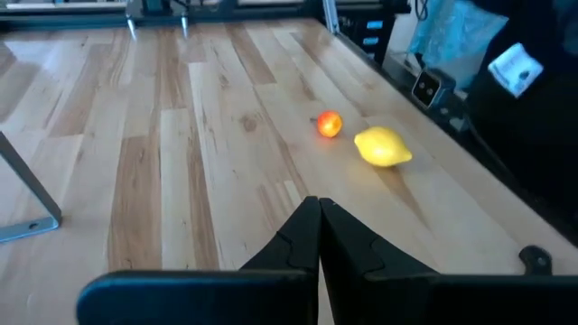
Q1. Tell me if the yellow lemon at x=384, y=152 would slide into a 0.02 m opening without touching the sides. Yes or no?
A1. no

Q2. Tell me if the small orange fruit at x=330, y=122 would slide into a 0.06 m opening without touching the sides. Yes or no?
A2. yes

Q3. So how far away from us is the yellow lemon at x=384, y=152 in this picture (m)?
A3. About 0.317 m.

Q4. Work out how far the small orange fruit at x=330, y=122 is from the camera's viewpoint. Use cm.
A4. 36.0 cm, roughly.

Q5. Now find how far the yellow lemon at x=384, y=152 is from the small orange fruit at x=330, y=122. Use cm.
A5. They're about 7.9 cm apart.

